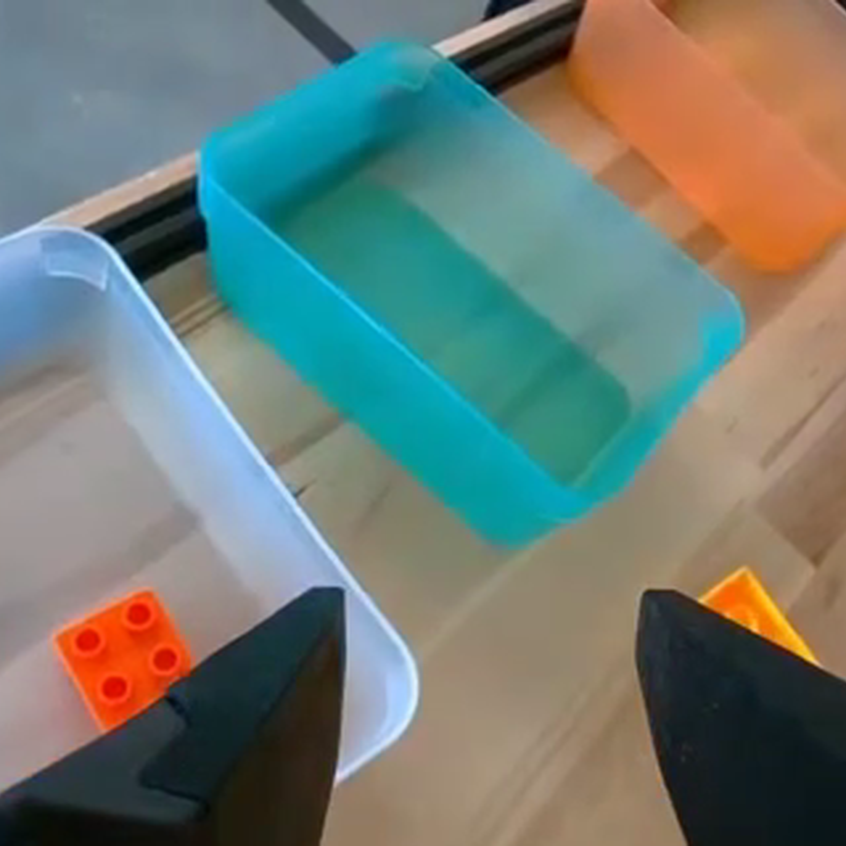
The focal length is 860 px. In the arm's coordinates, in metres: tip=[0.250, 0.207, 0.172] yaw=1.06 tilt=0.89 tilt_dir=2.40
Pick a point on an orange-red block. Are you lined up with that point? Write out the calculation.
Orange-red block: pixel (125, 659)
Going straight down, the gripper lands at: (305, 827)
Gap right in the picture ≈ -0.060 m
Gap up in the picture ≈ 0.041 m
Picture right, in the arm's axes = (cos(yaw), sin(yaw)) = (cos(1.06), sin(1.06)) = (0.489, 0.872)
Picture up, in the arm's axes = (-sin(yaw), cos(yaw)) = (-0.872, 0.489)
Move = gap right · picture right + gap up · picture up = -0.060 · (0.489, 0.872) + 0.041 · (-0.872, 0.489) = (-0.065, -0.032) m
Goal = tip + move = (0.250, 0.207) + (-0.065, -0.032) = (0.185, 0.175) m
Distance to move = √((-0.065)² + (-0.032)²) = 0.072 m
Lined up (within 0.02 m)? 0.072 ≥ 0.02, so no
